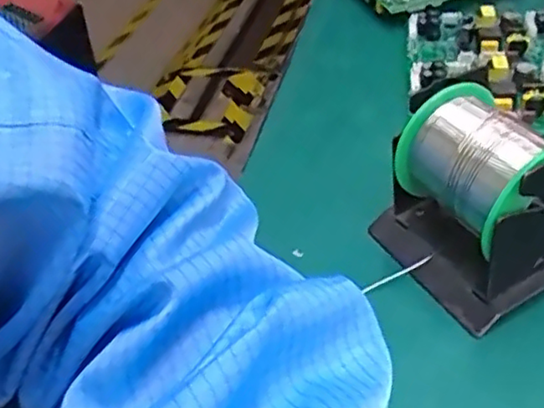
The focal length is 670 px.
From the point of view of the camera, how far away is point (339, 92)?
1.625 ft

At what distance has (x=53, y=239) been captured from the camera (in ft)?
0.780

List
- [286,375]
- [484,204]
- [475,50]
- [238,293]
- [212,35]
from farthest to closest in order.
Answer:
[212,35] > [475,50] > [484,204] > [238,293] > [286,375]

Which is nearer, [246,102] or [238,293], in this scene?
[238,293]

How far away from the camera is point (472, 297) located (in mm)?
328

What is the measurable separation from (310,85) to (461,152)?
20.3cm

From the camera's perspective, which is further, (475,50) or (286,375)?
(475,50)

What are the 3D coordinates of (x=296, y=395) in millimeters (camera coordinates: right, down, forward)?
(9, 66, 232)

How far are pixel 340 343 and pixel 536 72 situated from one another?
29.7cm

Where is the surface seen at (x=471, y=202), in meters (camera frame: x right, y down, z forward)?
(0.098, -0.001, 0.318)

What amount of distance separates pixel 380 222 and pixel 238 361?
18.3 centimetres

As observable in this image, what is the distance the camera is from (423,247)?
35.6cm

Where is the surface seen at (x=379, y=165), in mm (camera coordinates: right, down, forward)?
(72, -26, 443)

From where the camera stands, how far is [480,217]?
31.3cm

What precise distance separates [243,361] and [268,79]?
1724mm

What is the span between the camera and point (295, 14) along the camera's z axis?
2152mm

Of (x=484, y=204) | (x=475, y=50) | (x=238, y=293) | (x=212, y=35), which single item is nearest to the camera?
(x=238, y=293)

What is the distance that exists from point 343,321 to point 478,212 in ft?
0.349

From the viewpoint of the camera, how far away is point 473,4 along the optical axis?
1.748 feet

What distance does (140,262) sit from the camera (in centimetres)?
26.8

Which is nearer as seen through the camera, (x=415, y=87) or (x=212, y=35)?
(x=415, y=87)

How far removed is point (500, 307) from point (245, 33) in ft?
6.649

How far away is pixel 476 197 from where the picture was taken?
31.6 centimetres
